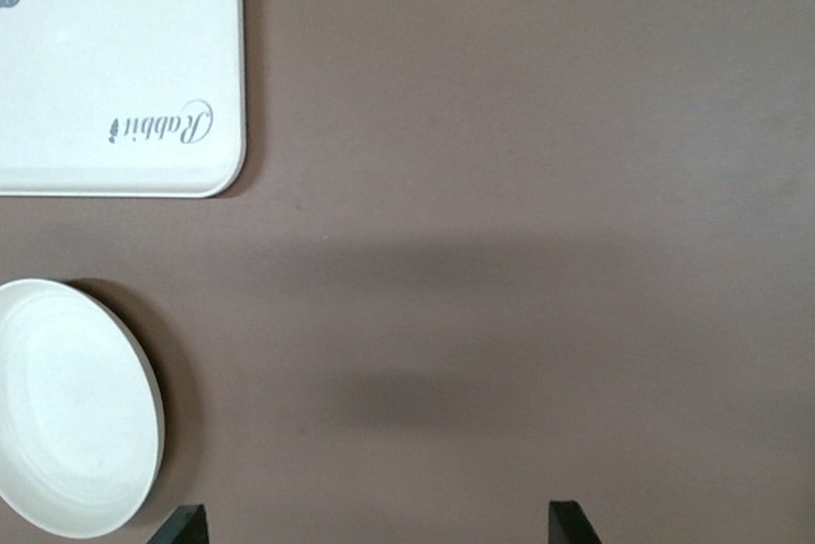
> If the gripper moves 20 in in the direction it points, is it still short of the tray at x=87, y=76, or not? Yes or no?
no
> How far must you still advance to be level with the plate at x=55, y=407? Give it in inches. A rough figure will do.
about 11 in
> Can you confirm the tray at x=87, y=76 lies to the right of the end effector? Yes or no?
no
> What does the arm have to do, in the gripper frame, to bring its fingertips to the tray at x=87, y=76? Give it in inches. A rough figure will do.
left 8 in, up 7 in, forward 10 in
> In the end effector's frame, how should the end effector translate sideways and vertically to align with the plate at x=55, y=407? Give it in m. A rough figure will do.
left 0.27 m, down 0.05 m
